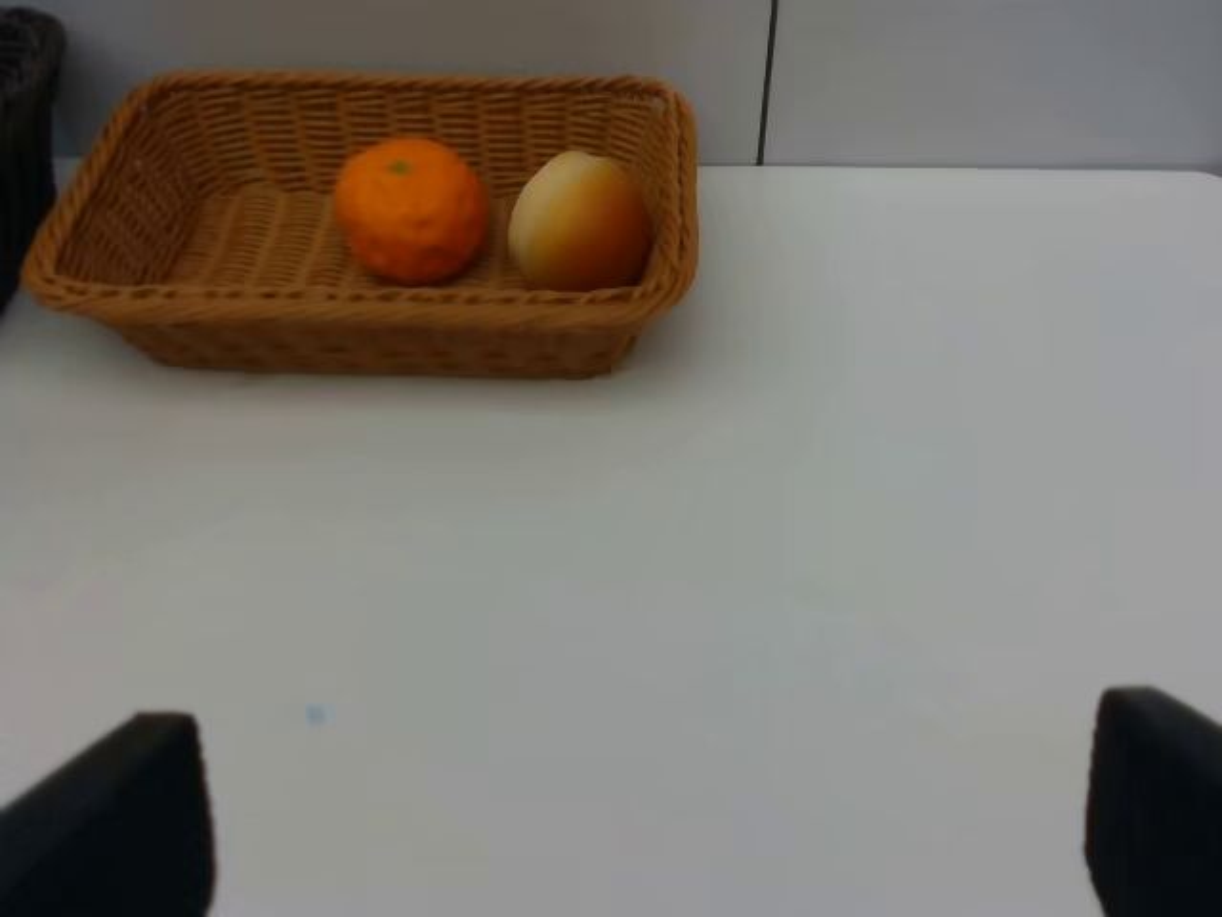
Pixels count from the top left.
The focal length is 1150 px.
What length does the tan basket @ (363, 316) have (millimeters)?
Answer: 301 mm.
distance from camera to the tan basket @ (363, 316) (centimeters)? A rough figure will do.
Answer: 49 cm.
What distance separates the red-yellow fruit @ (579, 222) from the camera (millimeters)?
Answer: 525 mm.
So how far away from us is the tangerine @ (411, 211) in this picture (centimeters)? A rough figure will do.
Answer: 56 cm.
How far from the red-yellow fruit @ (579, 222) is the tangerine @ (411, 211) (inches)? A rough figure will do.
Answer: 3 in.
